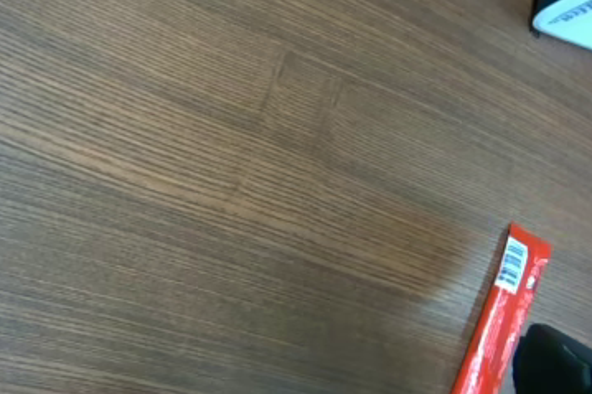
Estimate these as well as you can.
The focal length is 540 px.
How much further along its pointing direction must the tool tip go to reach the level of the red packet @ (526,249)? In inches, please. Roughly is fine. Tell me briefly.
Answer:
Approx. 9 inches.
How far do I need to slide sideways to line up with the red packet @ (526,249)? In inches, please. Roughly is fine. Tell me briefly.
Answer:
Maybe 7 inches to the right.
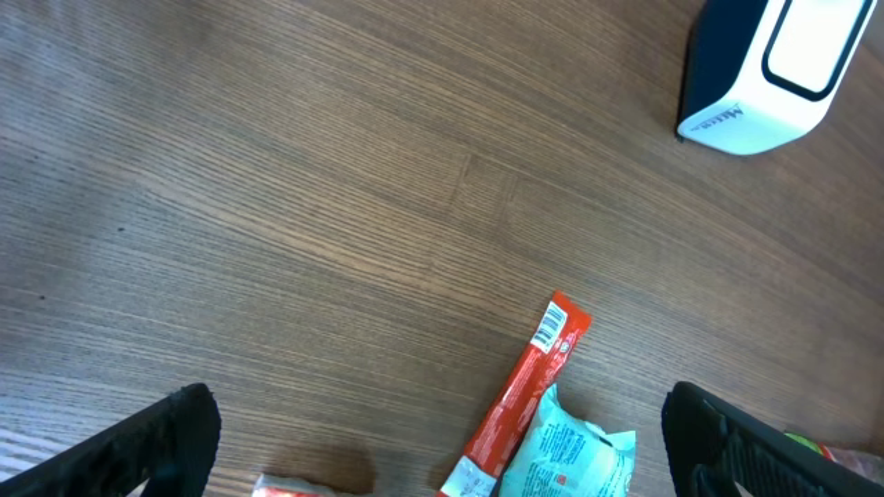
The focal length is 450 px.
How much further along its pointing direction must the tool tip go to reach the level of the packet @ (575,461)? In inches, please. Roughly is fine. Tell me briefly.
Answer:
Approx. 5 inches.
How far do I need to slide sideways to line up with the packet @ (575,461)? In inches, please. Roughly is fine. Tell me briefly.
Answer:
Maybe 3 inches to the right.
